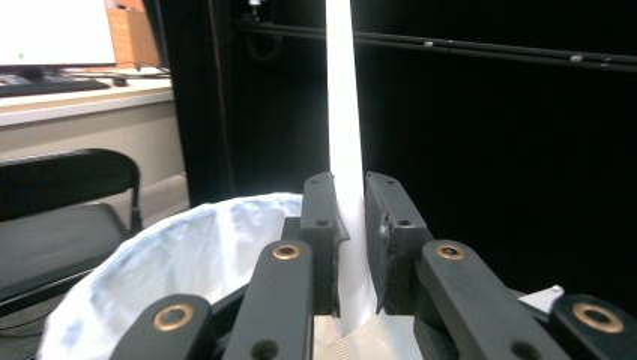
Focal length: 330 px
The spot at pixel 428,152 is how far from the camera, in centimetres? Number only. 118.3
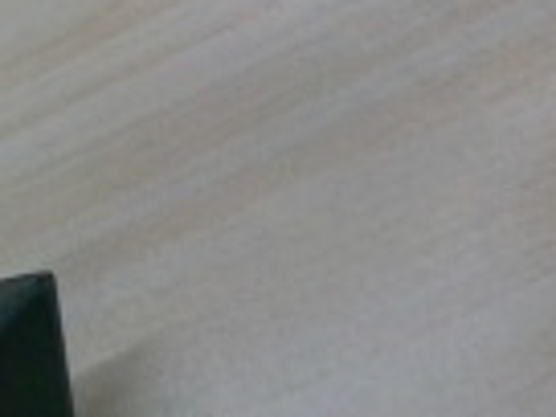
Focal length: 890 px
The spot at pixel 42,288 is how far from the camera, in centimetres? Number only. 8.1
